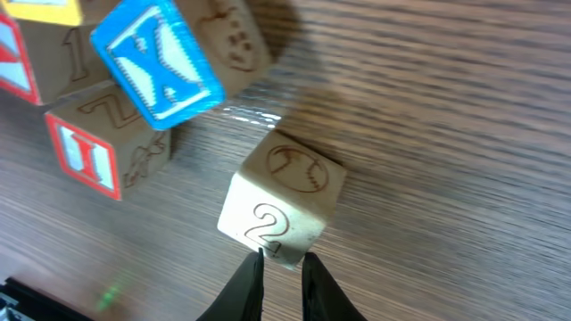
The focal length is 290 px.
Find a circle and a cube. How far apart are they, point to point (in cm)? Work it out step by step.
Circle: at (296, 168), depth ≈ 9.6 cm
Cube: at (286, 184), depth ≈ 9.0 cm
Offset across the image ≈ 0.6 cm
Depth offset = 9.6 - 9.0 = 0.6 cm
Total distance = sqrt(offset across the image^2 + depth offset^2) = sqrt(0.6^2 + 0.6^2) = 0.8 cm
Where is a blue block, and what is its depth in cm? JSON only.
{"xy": [144, 41], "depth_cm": 6.8}
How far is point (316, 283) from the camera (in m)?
0.071
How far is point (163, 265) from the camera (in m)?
0.200
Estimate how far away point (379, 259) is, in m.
0.123
